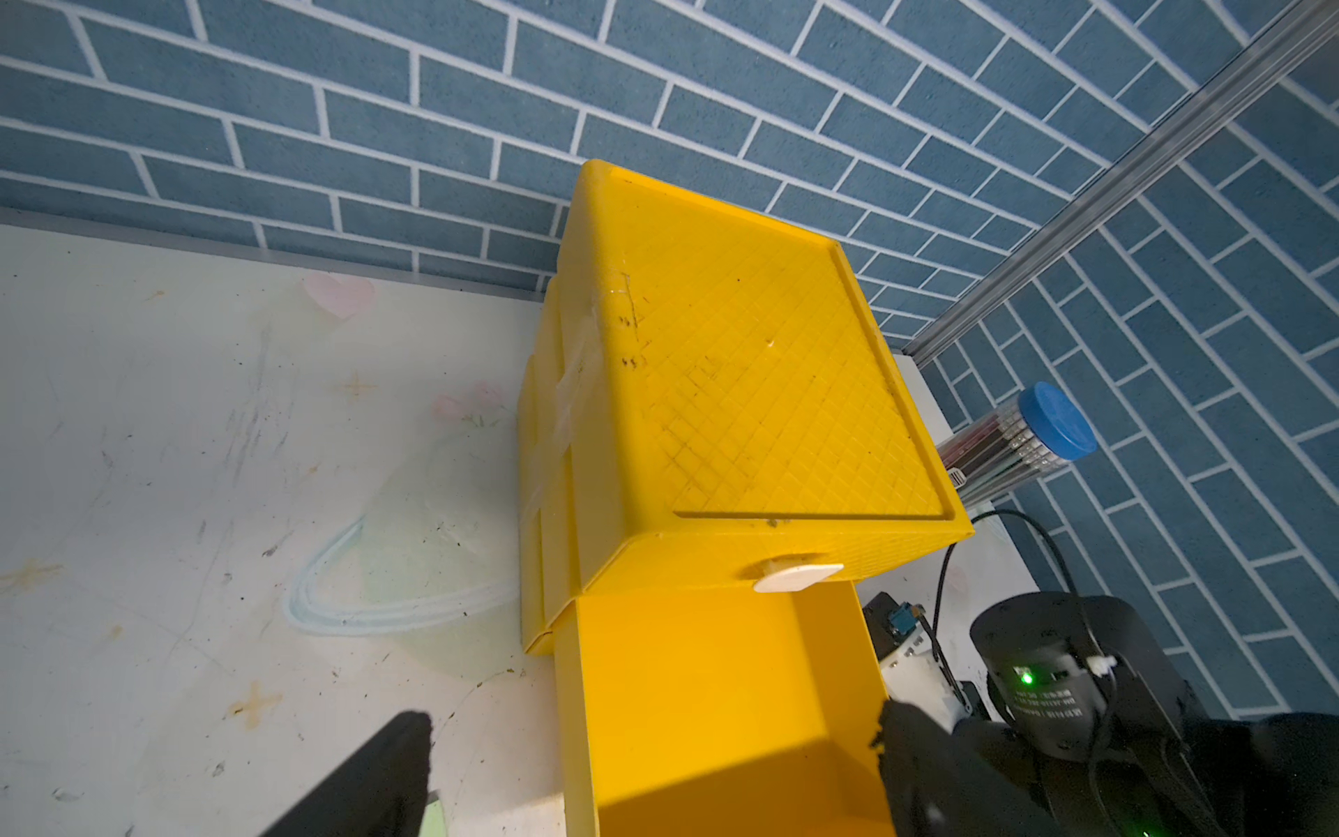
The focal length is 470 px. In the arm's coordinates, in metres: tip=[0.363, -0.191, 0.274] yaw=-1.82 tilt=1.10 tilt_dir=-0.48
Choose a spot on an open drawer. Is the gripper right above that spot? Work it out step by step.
Open drawer: pixel (696, 696)
Where the gripper would land: (481, 761)
Gap right in the image ≈ 0.116 m
Gap up in the image ≈ 0.032 m
Image right, in the arm's axes = (cos(yaw), sin(yaw)) = (cos(-1.82), sin(-1.82)) = (-0.247, -0.969)
Image up, in the arm's axes = (-sin(yaw), cos(yaw)) = (0.969, -0.247)
Move = gap right × image right + gap up × image up = 0.116 × (-0.247, -0.969) + 0.032 × (0.969, -0.247) = (0.002, -0.120) m
Goal = tip + move = (0.363, -0.191) + (0.002, -0.120) = (0.365, -0.311) m
Distance to move = √(0.002² + (-0.120)²) = 0.120 m
Lined up (within 0.02 m)? 0.120 ≥ 0.02, so no
